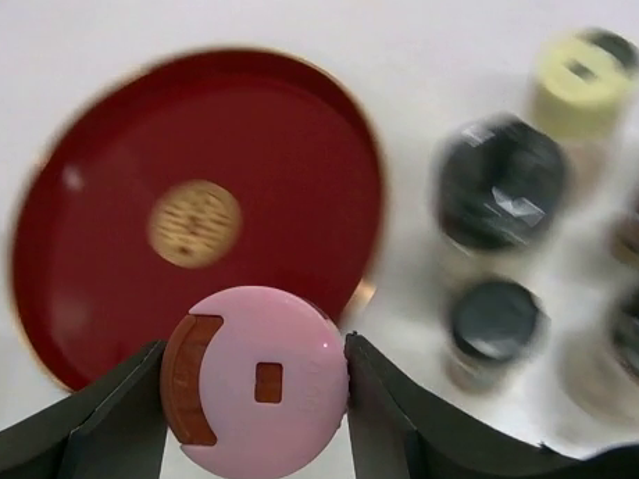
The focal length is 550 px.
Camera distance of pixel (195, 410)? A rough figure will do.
12 cm

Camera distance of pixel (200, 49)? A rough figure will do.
46 cm

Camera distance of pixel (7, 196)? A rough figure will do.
46 cm

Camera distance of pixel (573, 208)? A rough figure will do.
37 cm

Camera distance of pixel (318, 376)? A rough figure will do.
13 cm

